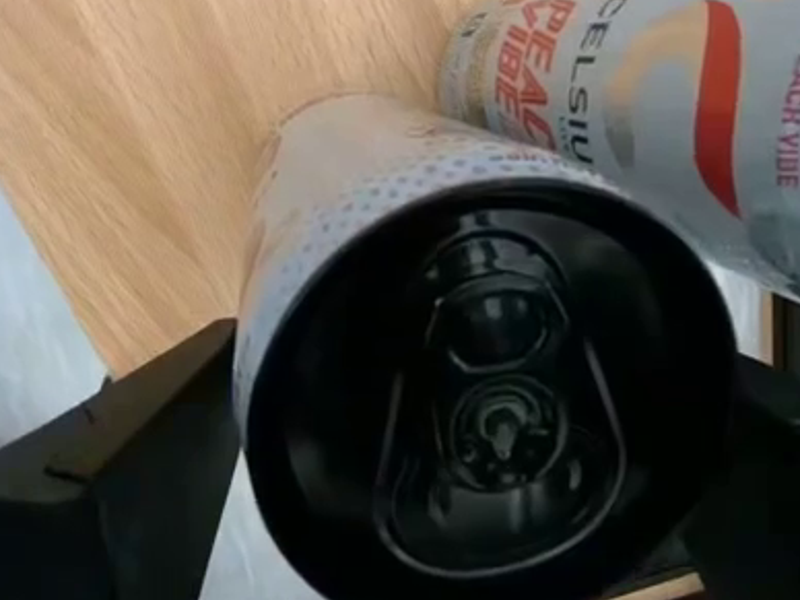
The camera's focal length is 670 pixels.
Prompt: Lateral offset, tool tip to the can at column 772, row 71? Round it.
Response: right 4 cm

Prompt: To have my jaws aim straight at the can at column 772, row 71, which way in my camera view: up or down?
Response: up

Prompt: Looking at this photo, what's the depth of the can at column 772, row 71? Round it.
Response: 8 cm

